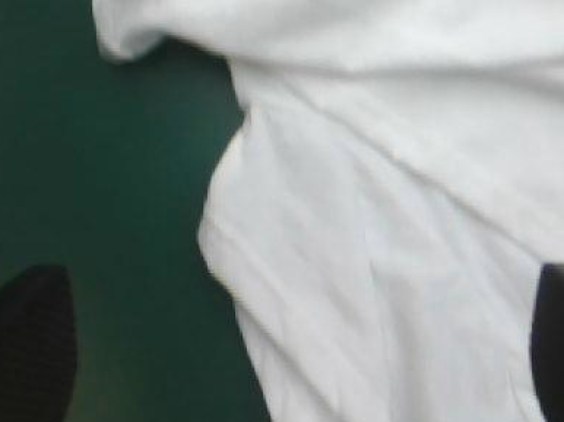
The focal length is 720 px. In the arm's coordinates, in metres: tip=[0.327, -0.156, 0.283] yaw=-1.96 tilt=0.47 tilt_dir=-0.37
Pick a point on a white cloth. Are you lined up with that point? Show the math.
White cloth: pixel (500, 76)
Going straight down, the gripper lands at: (310, 245)
Offset right in the image: about 0.089 m
Offset up in the image: about 0.073 m
Image right, in the arm's axes = (cos(yaw), sin(yaw)) = (cos(-1.96), sin(-1.96)) = (-0.379, -0.925)
Image up, in the arm's axes = (-sin(yaw), cos(yaw)) = (0.925, -0.379)
Move = offset right * image right + offset up * image up = 0.089 * (-0.379, -0.925) + 0.073 * (0.925, -0.379) = (0.034, -0.110) m
Goal = tip + move = (0.327, -0.156) + (0.034, -0.110) = (0.361, -0.266) m
Length of the move = sqrt(0.034^2 + (-0.110)^2) = 0.115 m
Lined up (within 0.02 m)? 0.115 >= 0.02, so no
